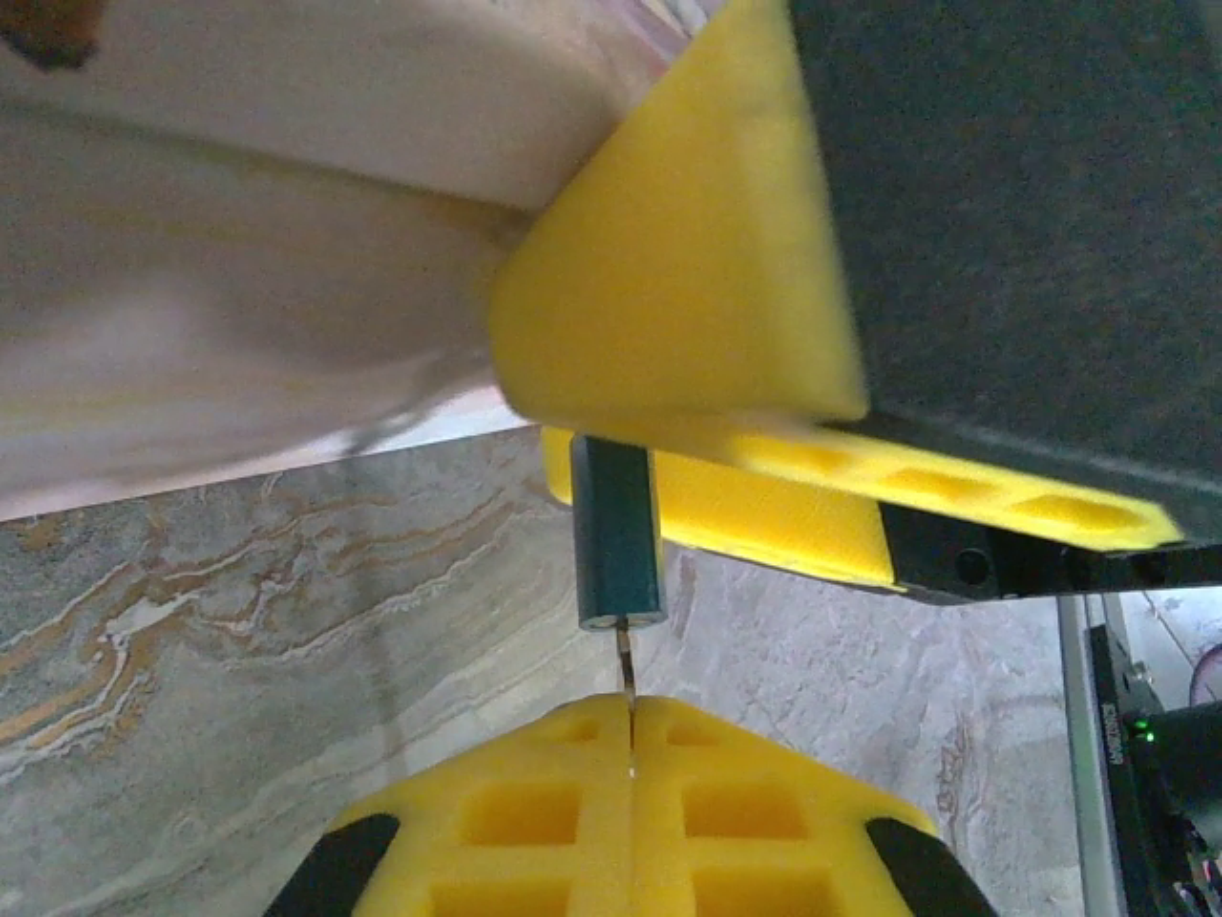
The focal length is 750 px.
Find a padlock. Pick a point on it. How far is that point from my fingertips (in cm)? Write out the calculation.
Where the fingertips would meet: at (630, 741), depth ≈ 9.3 cm
Padlock: at (621, 545), depth ≈ 9.1 cm
Ahead = object depth − fingertip depth = 9.1 − 9.3 = -0.2 cm
Right of the fingertips ≈ -0.1 cm
Down from the fingertips ≈ -2.5 cm
Total distance = √(ahead² + right² + down²) = √((-0.2)² + (-0.1)² + (-2.5)²) = 2.5 cm
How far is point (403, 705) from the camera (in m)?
0.117
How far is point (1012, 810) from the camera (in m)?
0.258
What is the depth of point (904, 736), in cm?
22.6
